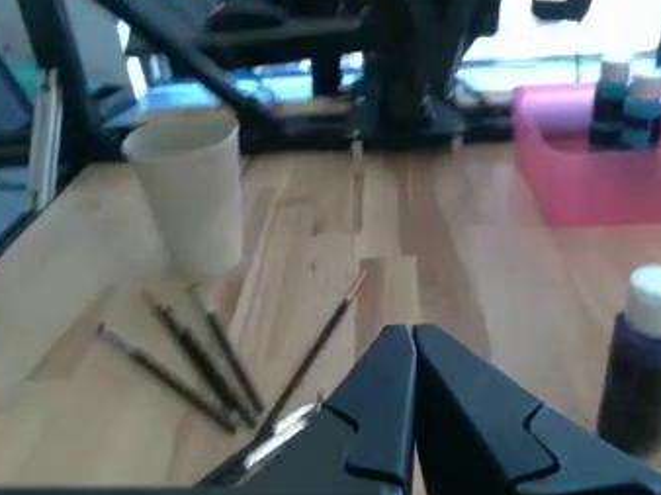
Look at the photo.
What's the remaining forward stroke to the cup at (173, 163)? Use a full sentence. For the fingertips to be even with the cup at (173, 163), the arm must advance 325 millimeters.
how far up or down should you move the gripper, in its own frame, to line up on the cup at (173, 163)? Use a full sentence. The up/down offset of the cup at (173, 163) from the tool axis, in the end effector's frame, is 48 millimeters down.
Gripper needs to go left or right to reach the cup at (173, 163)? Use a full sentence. Relative to my fingers, the cup at (173, 163) is on my left.
